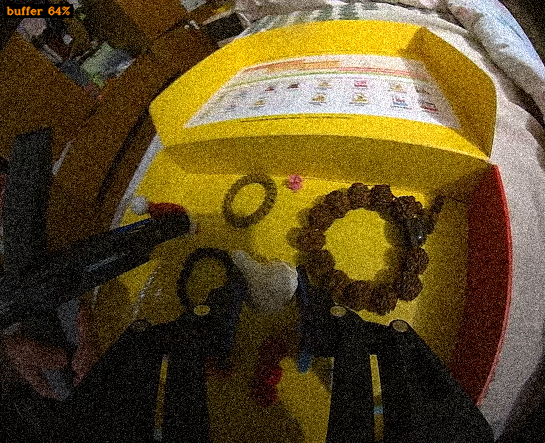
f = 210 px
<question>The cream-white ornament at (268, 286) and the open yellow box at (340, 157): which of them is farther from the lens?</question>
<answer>The open yellow box</answer>
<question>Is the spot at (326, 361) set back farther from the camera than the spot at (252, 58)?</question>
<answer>No</answer>
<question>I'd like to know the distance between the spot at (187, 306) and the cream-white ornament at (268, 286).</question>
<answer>10.9 centimeters</answer>
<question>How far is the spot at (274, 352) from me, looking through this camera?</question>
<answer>11.8 centimeters</answer>
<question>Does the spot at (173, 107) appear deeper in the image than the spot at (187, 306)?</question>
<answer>Yes</answer>
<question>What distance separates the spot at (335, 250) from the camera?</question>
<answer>14.9 centimeters</answer>
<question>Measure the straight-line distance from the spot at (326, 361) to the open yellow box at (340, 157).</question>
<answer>14.6 centimeters</answer>
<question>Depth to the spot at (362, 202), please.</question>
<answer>14.3 centimeters</answer>
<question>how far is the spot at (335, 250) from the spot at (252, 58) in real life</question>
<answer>35.9 centimeters</answer>
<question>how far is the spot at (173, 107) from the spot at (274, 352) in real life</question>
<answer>27.1 centimeters</answer>
